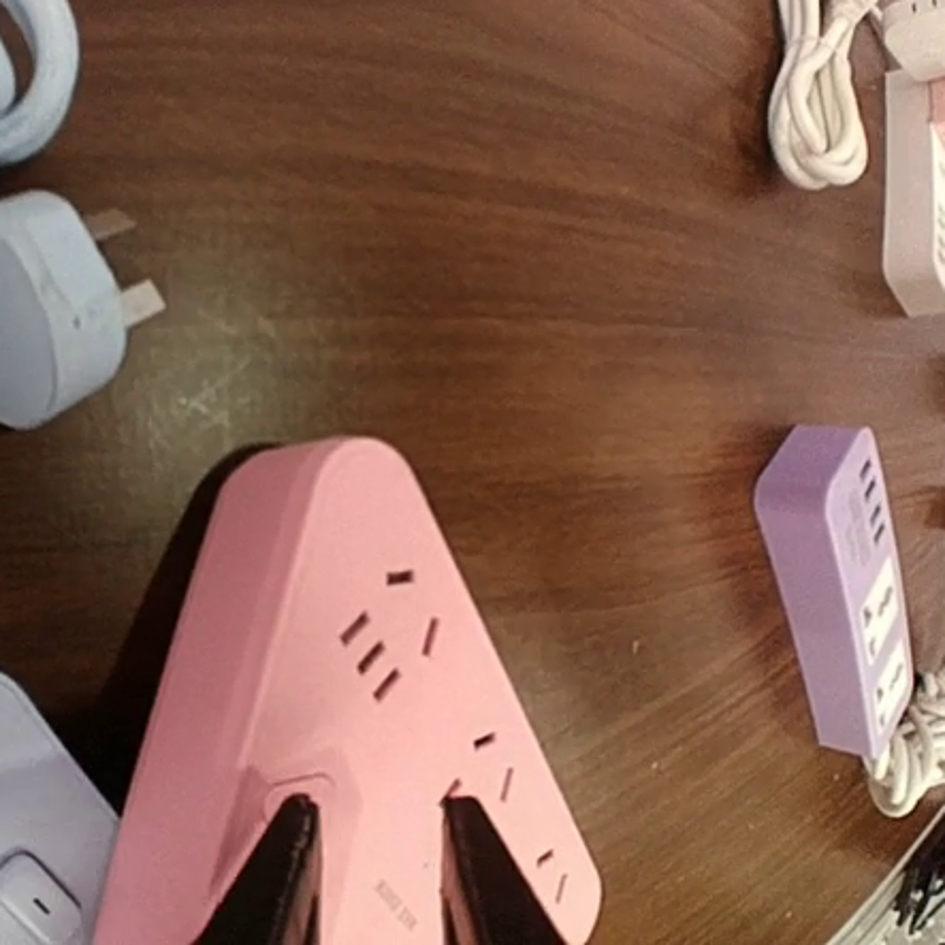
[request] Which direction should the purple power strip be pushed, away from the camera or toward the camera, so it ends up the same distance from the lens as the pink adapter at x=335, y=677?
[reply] toward the camera
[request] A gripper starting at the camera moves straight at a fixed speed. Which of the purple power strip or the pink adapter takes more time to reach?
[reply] the purple power strip
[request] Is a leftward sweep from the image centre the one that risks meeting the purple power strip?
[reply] no
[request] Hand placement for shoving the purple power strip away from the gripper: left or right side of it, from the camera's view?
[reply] left
